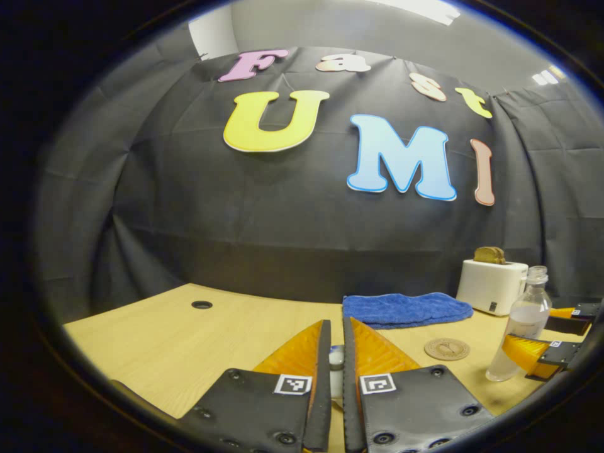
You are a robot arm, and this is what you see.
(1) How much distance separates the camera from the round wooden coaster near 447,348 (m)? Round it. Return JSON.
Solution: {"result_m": 0.24}
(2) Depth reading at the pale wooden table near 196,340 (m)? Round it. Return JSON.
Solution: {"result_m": 0.29}
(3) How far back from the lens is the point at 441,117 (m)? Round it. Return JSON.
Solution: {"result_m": 0.59}
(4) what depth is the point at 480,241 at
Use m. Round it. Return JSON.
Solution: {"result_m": 0.53}
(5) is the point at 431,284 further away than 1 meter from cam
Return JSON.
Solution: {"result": false}
